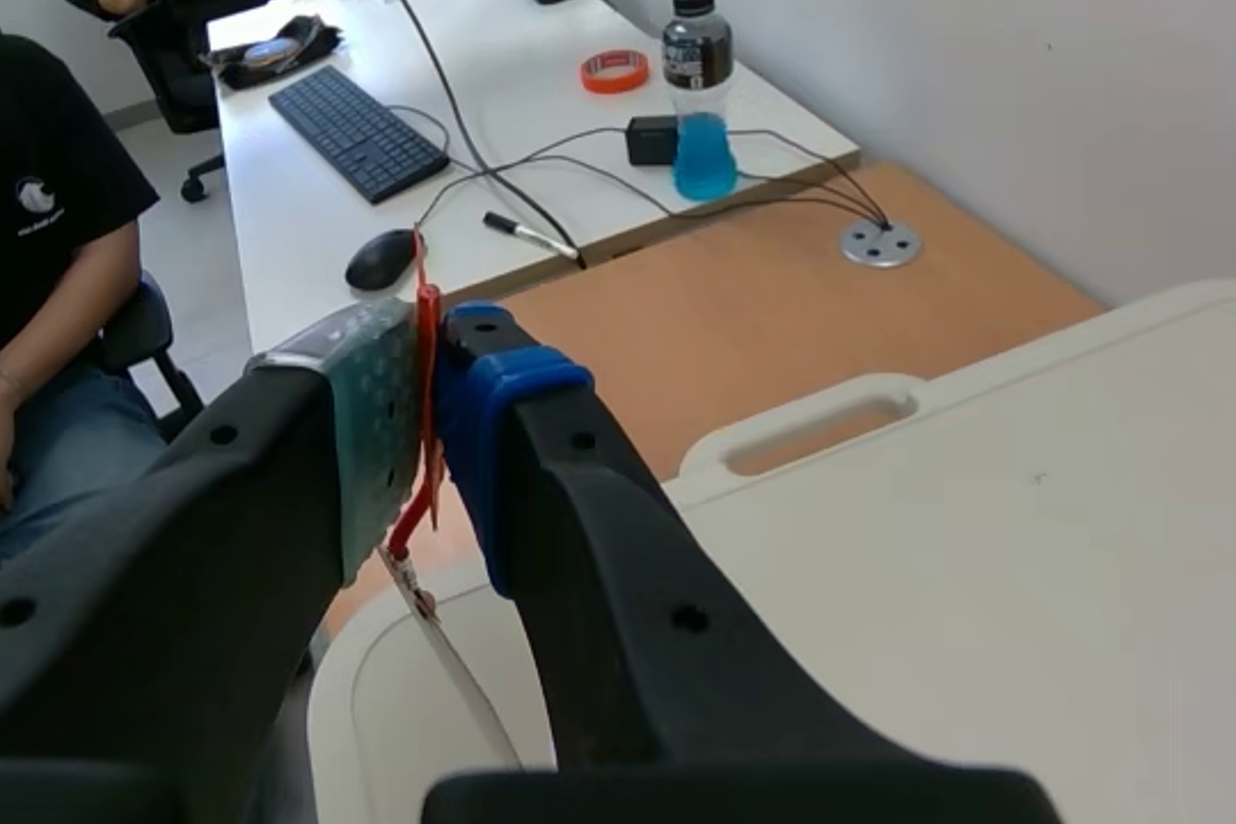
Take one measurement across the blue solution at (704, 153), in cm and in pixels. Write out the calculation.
Actual size ≈ 9.4 cm
Opposite edges: (704, 113), (704, 200)
Size in pixels = 200 - 113 = 87 px
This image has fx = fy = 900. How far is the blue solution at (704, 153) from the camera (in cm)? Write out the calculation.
Distance = focal length * actual size / size in pixels = 900 * 9.4 / 87 = 97.2 cm
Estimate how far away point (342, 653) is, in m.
0.40
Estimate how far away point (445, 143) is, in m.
1.17
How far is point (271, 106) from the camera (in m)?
1.36
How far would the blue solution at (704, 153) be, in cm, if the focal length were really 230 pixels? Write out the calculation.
Distance = focal length * actual size / size in pixels = 230 * 9.4 / 87 = 24.9 cm
